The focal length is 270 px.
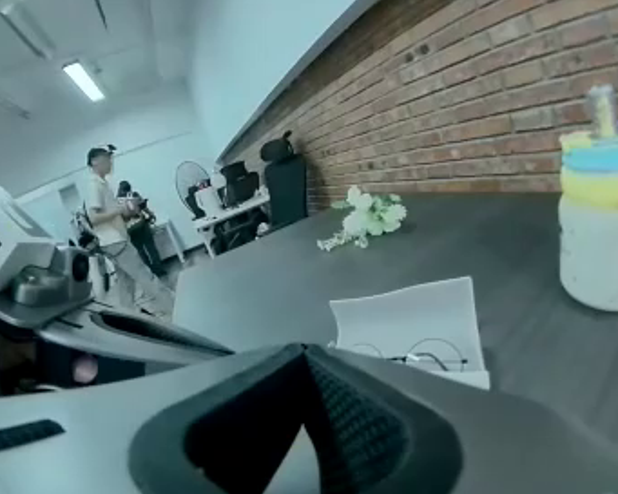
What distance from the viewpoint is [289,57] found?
3.720 feet

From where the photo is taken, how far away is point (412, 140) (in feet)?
3.043

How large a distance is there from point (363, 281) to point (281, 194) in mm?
1394

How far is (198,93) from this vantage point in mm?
3367

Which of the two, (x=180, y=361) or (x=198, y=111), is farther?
(x=198, y=111)

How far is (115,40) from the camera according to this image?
226.3 centimetres

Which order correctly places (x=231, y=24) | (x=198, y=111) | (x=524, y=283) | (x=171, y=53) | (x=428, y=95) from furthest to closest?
(x=198, y=111) → (x=171, y=53) → (x=231, y=24) → (x=428, y=95) → (x=524, y=283)

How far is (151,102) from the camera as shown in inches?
146.62

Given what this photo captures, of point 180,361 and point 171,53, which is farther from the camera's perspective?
point 171,53

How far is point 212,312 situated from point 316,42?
1072mm

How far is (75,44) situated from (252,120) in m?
2.167

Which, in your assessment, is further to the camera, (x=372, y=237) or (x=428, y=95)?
(x=428, y=95)

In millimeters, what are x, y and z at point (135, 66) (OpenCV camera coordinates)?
(-2511, -2546, 3007)

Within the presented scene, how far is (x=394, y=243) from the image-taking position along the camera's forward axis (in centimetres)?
55.1

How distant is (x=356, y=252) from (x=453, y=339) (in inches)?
12.70

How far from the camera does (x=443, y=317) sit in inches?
10.92

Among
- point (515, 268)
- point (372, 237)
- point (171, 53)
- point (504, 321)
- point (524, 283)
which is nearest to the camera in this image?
point (504, 321)

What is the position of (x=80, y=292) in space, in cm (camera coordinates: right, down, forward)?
(-14.9, 3.3, 14.9)

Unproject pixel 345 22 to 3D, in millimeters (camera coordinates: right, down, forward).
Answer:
(139, -824, 812)

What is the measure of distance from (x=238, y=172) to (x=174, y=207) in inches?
88.74

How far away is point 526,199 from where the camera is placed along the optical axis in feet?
1.616

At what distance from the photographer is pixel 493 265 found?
354mm

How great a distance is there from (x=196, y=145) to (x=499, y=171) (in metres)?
4.395
